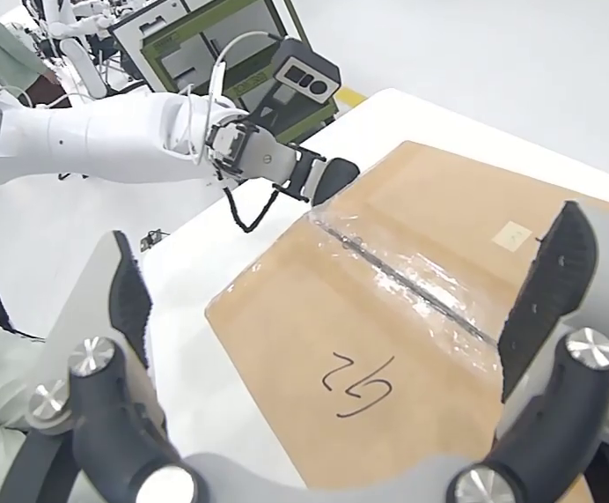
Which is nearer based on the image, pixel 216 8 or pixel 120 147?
pixel 120 147

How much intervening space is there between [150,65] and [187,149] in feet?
4.933

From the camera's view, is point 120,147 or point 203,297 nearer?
point 120,147

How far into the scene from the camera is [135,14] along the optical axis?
178.7 centimetres

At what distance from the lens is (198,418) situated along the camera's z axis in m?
0.511

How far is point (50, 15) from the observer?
272.9cm

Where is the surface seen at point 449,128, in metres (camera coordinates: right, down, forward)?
(0.216, -0.186, 0.620)

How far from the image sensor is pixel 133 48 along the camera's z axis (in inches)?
72.61

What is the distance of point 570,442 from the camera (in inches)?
2.40

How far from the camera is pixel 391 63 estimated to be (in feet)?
7.631

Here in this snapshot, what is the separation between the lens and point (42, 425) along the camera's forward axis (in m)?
0.079

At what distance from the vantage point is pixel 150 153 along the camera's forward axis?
1.623 feet

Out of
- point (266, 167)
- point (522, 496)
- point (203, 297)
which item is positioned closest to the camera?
point (522, 496)

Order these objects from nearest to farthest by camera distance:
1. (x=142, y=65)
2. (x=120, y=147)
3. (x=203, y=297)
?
(x=120, y=147) → (x=203, y=297) → (x=142, y=65)

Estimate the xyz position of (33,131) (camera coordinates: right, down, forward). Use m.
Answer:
(-0.309, -0.134, 0.486)

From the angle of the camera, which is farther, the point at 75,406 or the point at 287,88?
the point at 287,88

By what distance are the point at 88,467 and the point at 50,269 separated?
274.0 centimetres

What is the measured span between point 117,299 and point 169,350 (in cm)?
55.5

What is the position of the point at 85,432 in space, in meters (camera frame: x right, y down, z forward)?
(-0.035, 0.029, 0.072)

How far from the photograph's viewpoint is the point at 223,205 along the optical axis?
2.684ft

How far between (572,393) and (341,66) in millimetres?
2816

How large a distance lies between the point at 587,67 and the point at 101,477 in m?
2.020

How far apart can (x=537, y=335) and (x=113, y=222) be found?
2.709 meters
